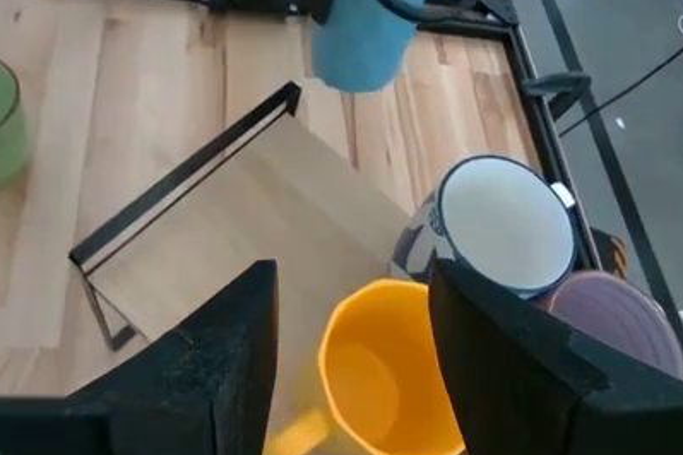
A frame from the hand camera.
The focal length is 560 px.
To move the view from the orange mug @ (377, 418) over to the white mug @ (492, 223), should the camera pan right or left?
right
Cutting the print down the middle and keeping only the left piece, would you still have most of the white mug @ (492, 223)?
no
